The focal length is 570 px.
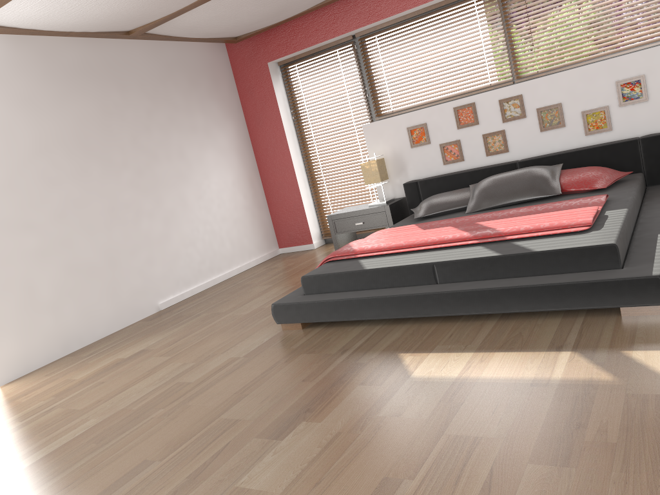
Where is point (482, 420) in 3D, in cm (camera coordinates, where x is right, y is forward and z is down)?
(54, 202, 61)

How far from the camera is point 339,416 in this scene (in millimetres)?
2315

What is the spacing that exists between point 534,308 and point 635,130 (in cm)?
253

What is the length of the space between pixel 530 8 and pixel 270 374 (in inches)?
154

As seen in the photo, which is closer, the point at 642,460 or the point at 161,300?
the point at 642,460

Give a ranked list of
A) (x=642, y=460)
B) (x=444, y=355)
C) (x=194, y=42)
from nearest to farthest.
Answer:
(x=642, y=460) → (x=444, y=355) → (x=194, y=42)

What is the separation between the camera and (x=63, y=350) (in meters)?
4.43

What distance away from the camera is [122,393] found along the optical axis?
3.24m

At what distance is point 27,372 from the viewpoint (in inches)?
165

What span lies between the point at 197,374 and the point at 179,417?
55 centimetres

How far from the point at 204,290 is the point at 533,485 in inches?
176

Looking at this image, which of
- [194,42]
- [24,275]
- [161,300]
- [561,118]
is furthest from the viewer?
[194,42]

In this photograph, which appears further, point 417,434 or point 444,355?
point 444,355

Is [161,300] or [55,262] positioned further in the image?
[161,300]

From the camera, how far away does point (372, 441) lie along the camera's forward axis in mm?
2061

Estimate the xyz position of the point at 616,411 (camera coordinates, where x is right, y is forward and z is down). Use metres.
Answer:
(0.94, 1.87, 0.54)

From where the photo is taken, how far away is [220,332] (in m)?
3.99

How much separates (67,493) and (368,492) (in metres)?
1.26

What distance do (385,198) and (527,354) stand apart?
11.4 feet

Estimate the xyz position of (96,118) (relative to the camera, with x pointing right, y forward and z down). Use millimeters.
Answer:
(-2004, 4902, -1108)

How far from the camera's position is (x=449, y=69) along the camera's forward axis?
5370 millimetres

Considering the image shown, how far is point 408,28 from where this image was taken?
18.2 ft

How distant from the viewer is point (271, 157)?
6.48m
